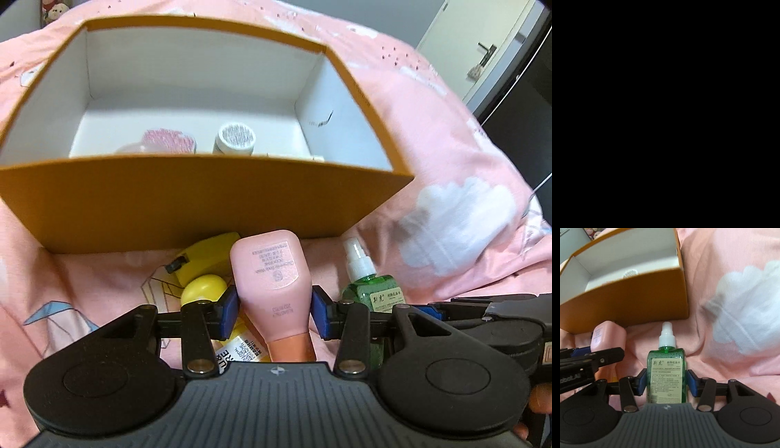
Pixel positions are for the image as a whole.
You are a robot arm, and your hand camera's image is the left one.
Prompt: Give me the difference in range between the tub at (166, 142) and the spot at pixel (399, 340), the first being farther. Measure in millimeters.
Response: 153

Prompt: What depth would a depth sensor at the camera report for the yellow cap at (203, 290)? Measure in millimeters.
Response: 173

Prompt: The box at (207, 203) and the pink bottle at (269, 276): which of them is farther from the lens?
Response: box

Prompt: Compare the yellow case at (207, 262) with the jar at (237, 138): which one is closer to the camera?
Response: yellow case

Prompt: The spot at pixel (476, 311) or the spot at pixel (252, 21), which one's closer?
Response: spot at pixel (476, 311)

Prompt: How distant is the yellow case at (207, 262) from the yellow cap at (203, 290)? Measure in millimeters.
Response: 20

Prompt: How far off is the box at (207, 203) from the tub at (166, 142)? Measure in millimeters.
Response: 121

Prompt: Depth check: which is nearer the camera, the spot at pixel (188, 181) or the spot at pixel (290, 140)?
Response: spot at pixel (188, 181)

